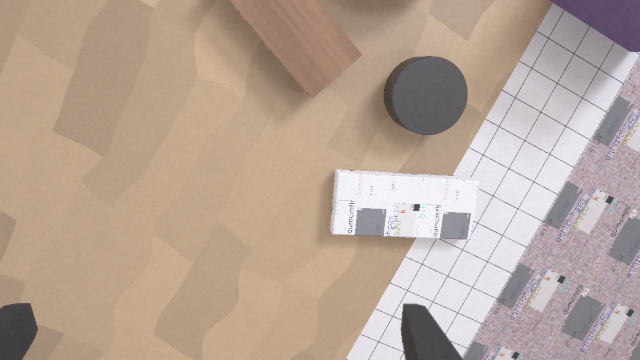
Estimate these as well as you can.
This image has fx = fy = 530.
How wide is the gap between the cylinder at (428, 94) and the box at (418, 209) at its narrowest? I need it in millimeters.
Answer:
28
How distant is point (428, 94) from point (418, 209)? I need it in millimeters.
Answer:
73
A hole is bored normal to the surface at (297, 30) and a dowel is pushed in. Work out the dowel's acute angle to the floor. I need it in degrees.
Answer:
90
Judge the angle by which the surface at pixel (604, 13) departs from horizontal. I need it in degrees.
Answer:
90
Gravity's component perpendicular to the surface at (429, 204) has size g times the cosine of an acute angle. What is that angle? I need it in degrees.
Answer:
0
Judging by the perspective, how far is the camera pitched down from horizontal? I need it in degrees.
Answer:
75
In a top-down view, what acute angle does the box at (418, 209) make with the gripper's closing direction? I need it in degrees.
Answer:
5
